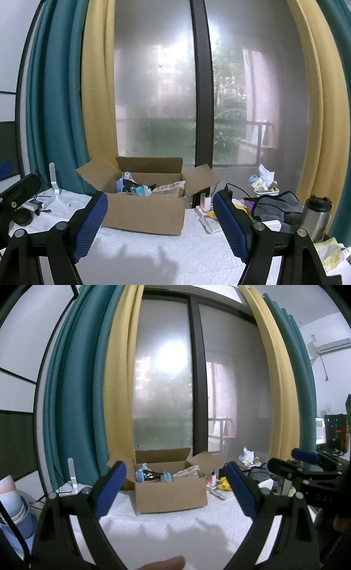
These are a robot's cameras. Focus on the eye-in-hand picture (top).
distance camera to the open cardboard box at <144, 214> = 43 cm
point <275, 183> observed depth = 49 cm
distance from camera to the white-covered table at <162, 266> = 31 cm
the grey cloth at <279, 208> range from camera = 40 cm
